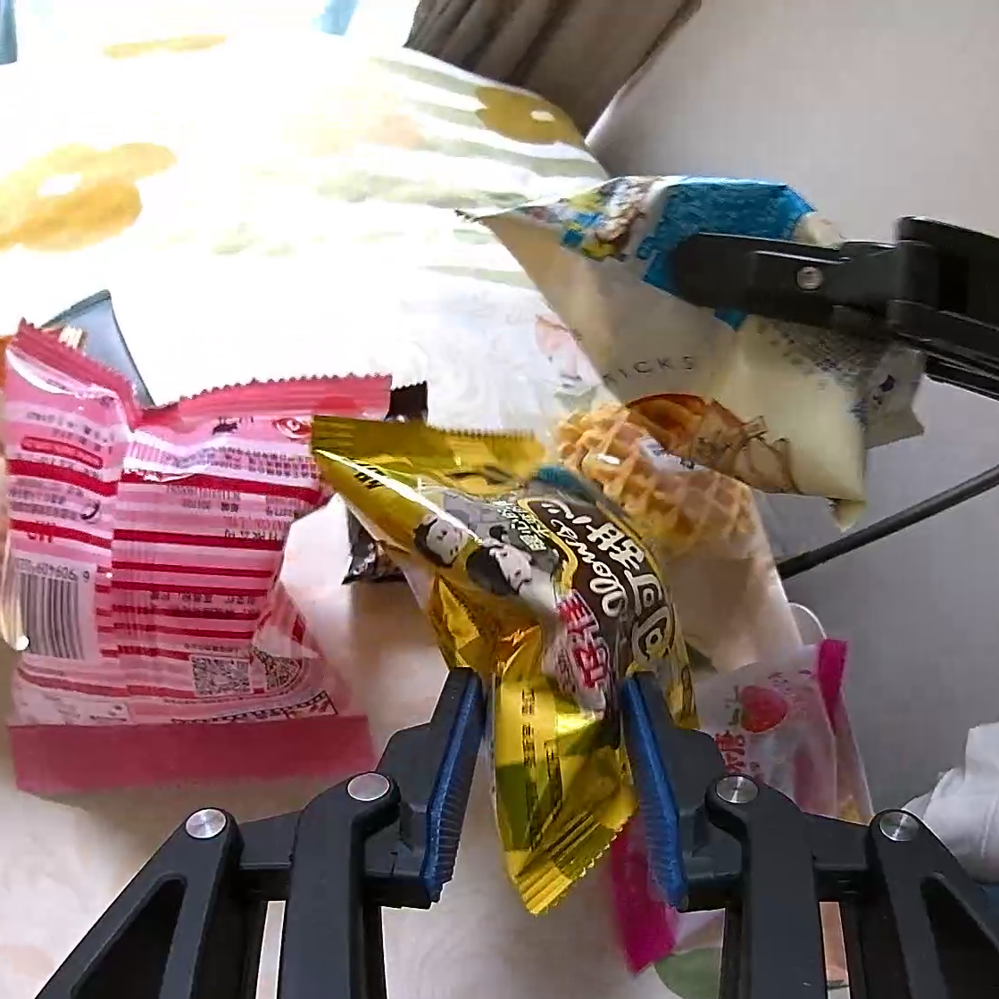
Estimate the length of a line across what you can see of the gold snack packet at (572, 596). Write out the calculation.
True span: about 5.6 cm
Edge pixels: (445, 657), (653, 558)
Span in the image = sqrt((653 - 445)^2 + (657 - 558)^2) = 230 px
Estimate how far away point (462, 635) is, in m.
0.12
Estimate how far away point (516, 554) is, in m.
0.11
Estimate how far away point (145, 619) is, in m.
0.11
